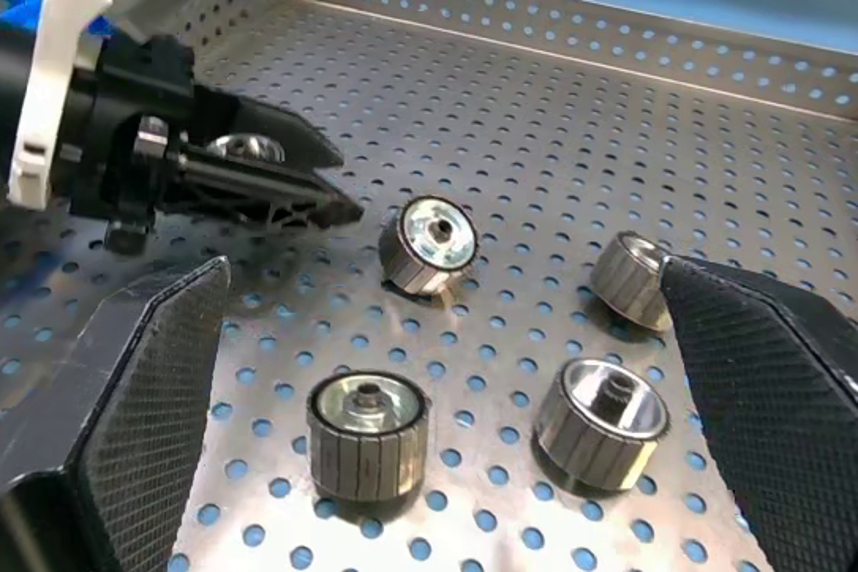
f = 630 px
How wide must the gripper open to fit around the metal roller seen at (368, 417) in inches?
1.3in

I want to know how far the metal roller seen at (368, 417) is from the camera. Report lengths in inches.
7.1in

